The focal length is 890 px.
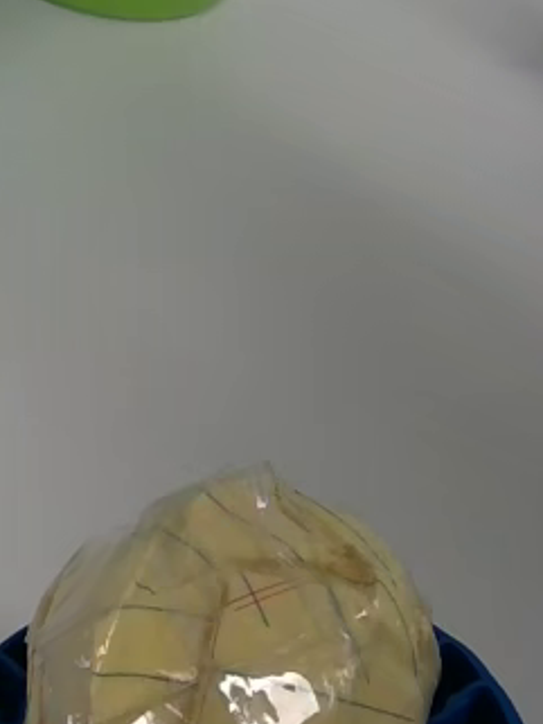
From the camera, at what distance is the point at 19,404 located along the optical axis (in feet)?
0.936

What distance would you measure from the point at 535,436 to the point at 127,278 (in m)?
0.167

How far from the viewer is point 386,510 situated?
30.2 centimetres

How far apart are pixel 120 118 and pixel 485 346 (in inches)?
7.43

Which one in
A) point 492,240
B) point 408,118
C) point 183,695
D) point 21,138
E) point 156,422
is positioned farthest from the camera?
point 408,118

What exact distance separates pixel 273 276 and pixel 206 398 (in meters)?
0.072

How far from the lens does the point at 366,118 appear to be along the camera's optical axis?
454 mm

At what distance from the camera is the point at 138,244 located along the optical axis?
1.142ft

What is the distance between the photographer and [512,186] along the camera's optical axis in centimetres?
45.0

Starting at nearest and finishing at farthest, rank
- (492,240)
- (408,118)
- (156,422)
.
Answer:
(156,422), (492,240), (408,118)

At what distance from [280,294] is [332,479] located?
8.5 cm

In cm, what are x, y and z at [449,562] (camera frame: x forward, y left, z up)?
(29.6, -5.9, -6.6)

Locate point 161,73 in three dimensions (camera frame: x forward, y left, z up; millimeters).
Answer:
(426, 54, 140)

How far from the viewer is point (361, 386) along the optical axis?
0.334 m

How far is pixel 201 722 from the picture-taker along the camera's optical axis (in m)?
0.092

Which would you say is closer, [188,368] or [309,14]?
[188,368]

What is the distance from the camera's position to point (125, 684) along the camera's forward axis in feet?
0.307

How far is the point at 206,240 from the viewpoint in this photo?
0.361 metres

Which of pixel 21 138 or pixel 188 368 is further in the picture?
pixel 21 138

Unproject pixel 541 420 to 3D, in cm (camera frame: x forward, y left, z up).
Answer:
(35.0, -10.5, -2.3)

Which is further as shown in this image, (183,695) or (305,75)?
(305,75)

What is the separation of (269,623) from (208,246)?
27.2 centimetres

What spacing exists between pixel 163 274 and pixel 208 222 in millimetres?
39
